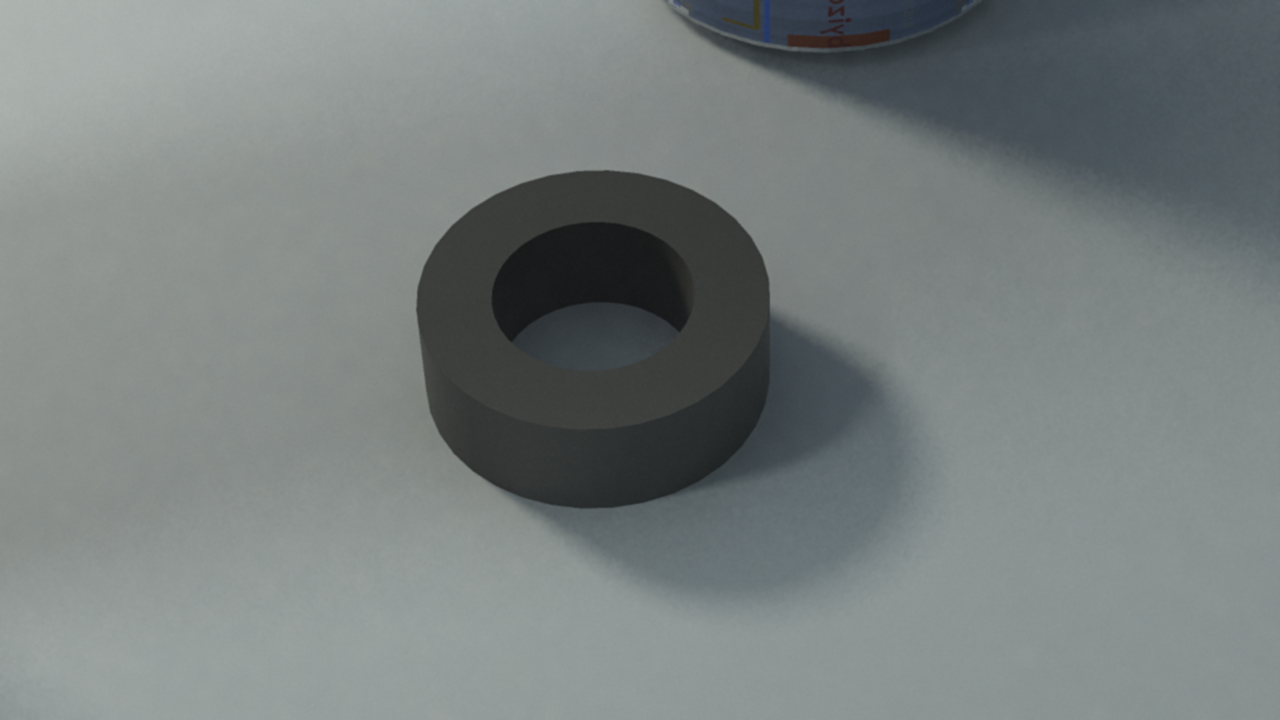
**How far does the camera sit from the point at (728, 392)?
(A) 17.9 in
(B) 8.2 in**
A

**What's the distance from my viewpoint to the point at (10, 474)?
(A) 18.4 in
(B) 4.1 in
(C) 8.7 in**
A

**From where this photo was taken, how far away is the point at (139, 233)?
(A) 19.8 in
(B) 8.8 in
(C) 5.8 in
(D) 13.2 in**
A

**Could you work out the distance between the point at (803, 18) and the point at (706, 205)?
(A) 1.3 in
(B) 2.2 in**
B

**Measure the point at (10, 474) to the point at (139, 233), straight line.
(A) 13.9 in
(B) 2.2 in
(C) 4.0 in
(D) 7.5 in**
B

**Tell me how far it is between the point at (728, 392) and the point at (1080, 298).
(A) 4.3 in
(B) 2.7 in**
B

